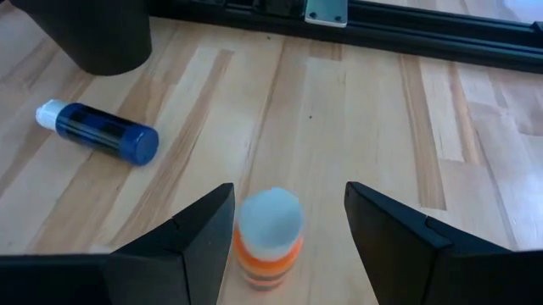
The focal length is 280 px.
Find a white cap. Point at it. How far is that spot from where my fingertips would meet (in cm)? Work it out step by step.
Where the fingertips would meet: pixel (297, 197), depth: about 10.9 cm
White cap: pixel (47, 111), depth: about 22.8 cm
Ahead = object depth - fingertip depth = 22.8 - 10.9 = 11.9 cm
Right of the fingertips: about -19.5 cm
Down from the fingertips: about -5.1 cm
Total distance = sqrt(ahead^2 + right^2 + down^2) = sqrt(11.9^2 + (-19.5)^2 + (-5.1)^2) = 23.4 cm
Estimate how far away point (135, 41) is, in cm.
28.2
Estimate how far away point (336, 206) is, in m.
0.223
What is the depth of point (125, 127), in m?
0.220
